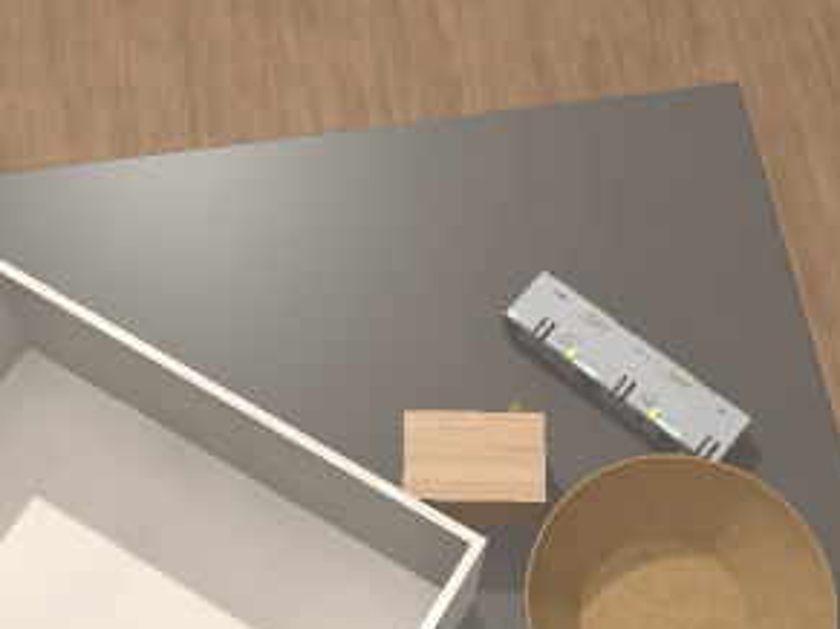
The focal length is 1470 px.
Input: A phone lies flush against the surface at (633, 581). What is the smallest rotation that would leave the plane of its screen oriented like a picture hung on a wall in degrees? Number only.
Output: 90
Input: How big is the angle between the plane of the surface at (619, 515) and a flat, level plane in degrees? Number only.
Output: 53
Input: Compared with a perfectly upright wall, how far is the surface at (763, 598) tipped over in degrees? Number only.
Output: 40
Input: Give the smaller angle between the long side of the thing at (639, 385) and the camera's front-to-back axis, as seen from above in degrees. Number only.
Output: 54
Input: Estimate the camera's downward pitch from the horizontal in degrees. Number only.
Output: 64
